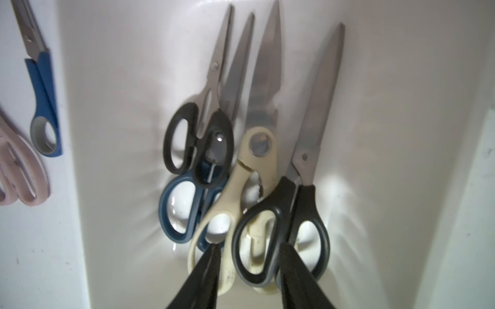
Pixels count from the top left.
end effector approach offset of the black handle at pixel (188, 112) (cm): 6.3
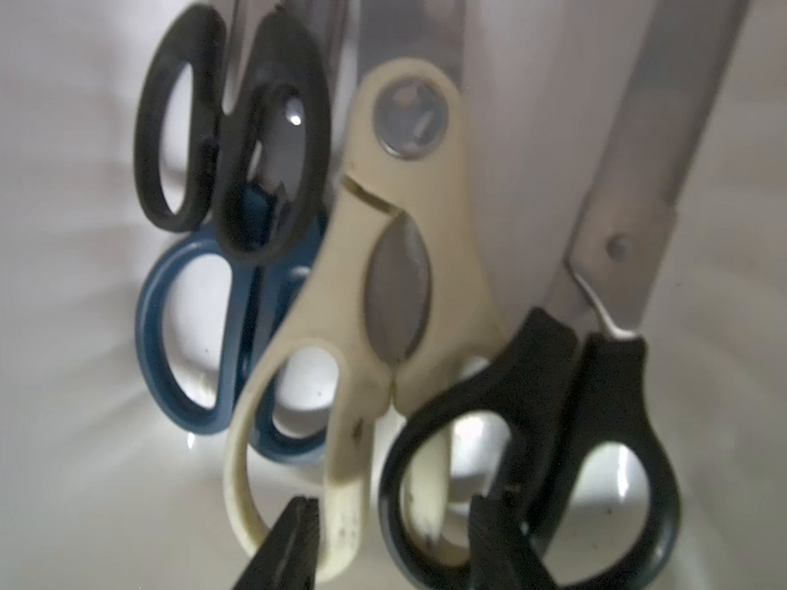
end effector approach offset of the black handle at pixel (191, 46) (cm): 5.2
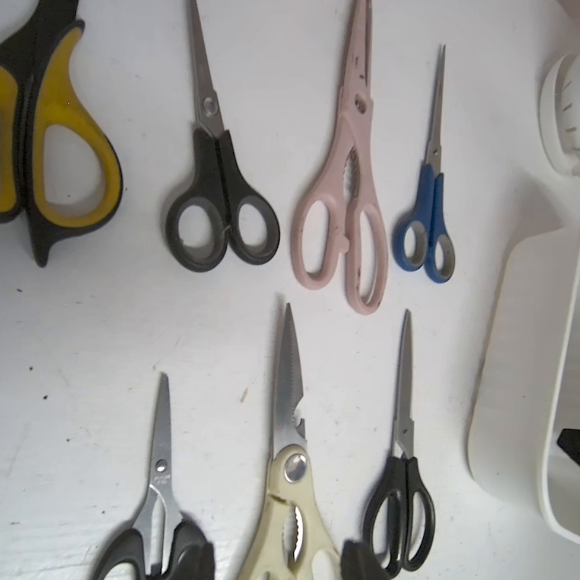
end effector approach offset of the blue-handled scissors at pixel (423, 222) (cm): 23.0
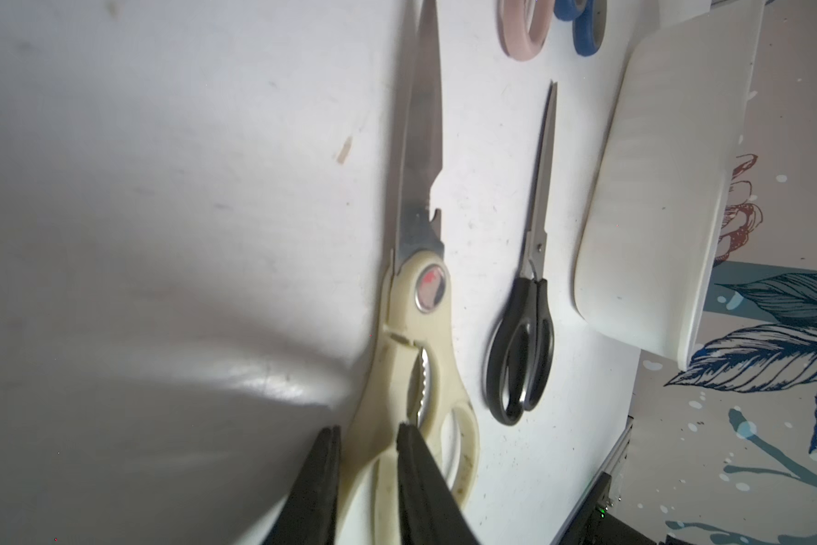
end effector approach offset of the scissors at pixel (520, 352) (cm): 6.8
